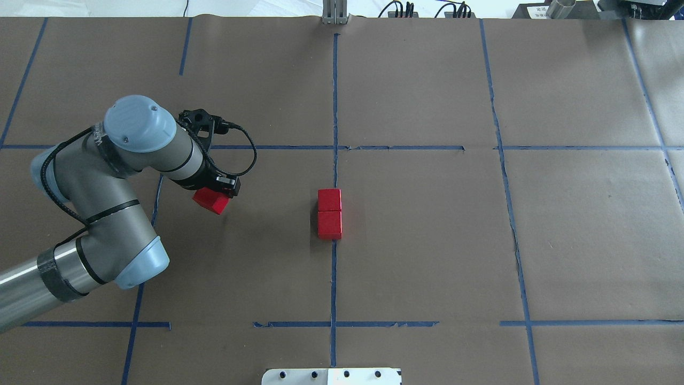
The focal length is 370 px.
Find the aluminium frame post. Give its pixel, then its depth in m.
(333, 12), 0.992 m
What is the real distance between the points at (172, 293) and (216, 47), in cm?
63.6
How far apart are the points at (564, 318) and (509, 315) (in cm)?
11.4
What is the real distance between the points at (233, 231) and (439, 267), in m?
0.455
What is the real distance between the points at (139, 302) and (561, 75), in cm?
114.3
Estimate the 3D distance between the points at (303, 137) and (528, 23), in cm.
70.5
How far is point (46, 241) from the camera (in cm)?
80.7
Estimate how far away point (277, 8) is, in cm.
119.4
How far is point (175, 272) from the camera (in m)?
0.789
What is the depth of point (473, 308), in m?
0.767
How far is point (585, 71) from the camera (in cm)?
98.2
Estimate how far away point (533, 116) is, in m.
0.932
